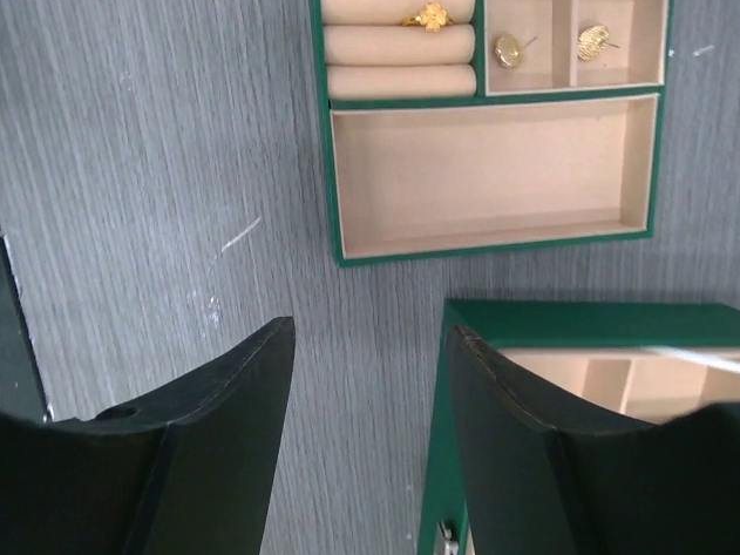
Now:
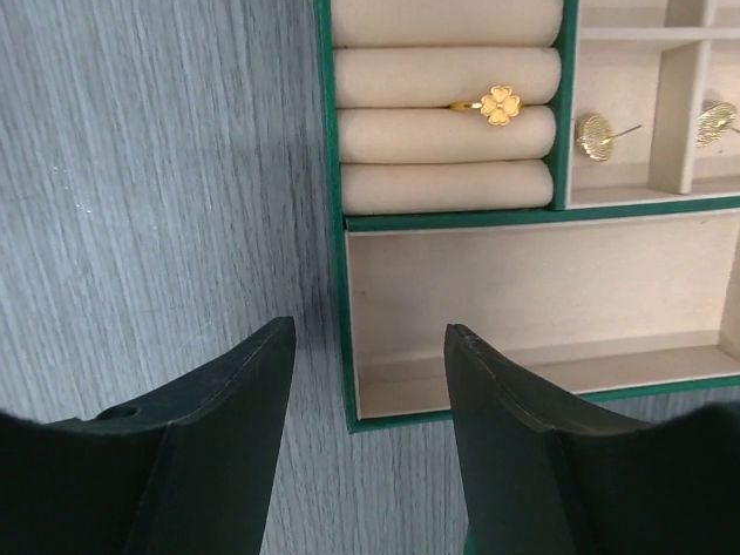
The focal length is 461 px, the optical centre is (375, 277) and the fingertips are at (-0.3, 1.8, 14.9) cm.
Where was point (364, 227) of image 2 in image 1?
[344, 107]
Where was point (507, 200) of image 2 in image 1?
[445, 91]
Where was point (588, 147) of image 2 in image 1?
[503, 57]
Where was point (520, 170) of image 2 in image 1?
[453, 71]
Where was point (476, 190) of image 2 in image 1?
[423, 84]
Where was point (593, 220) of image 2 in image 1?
[508, 104]
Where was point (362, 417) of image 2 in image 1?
[347, 255]
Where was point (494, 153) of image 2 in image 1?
[433, 56]
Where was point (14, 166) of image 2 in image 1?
[94, 72]
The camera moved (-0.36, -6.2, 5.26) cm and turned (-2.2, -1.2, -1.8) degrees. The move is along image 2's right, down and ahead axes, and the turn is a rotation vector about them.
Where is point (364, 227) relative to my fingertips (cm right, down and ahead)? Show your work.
Same point in image 1: (344, 107)
Lens distortion: small
Without the rotation = (344, 107) rotated by (2.2, 1.2, 1.8) degrees = (359, 86)
Parallax in y = 86 - 227 = -141 px
Pixels from centre = 86 - 277 = -191 px
Depth = (focal length * move down - pixels from centre * move ahead) / parallax = (461 * (-6.2) - (-191) * 5.26) / (-141) = (-2858.2 - (-1004.66)) / (-141) = -1853.54 / (-141) = 13.1 cm
Right of the camera = (x - centre x) * depth / focal length = (364 - 375) * 13.1 / 461 = -0.3 cm
Down from the camera = (y - centre y) * depth / focal length = (227 - 277) * 13.1 / 461 = -1.4 cm
Offset = (right, down, depth) - fingertips = (-0.3, -1.4, 13.1) - (-0.3, 1.8, 14.9) = (0.0, -3.2, -1.8) cm
Would the fingertips close on that exact spot? no
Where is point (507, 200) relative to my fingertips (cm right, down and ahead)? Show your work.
Same point in image 1: (445, 91)
Lens distortion: small
Without the rotation = (445, 91) rotated by (2.2, 1.2, 1.8) degrees = (462, 72)
Parallax in y = 72 - 200 = -128 px
Pixels from centre = 72 - 277 = -205 px
Depth = (focal length * move down - pixels from centre * move ahead) / parallax = (461 * (-6.2) - (-205) * 5.26) / (-128) = (-2858.2 - (-1078.3)) / (-128) = -1779.9 / (-128) = 13.9 cm
Right of the camera = (x - centre x) * depth / focal length = (507 - 375) * 13.9 / 461 = 4.0 cm
Down from the camera = (y - centre y) * depth / focal length = (200 - 277) * 13.9 / 461 = -2.3 cm
Offset = (right, down, depth) - fingertips = (4.0, -2.3, 13.9) - (-0.3, 1.8, 14.9) = (4.3, -4.1, -1.0) cm
Would the fingertips close on that exact spot? no
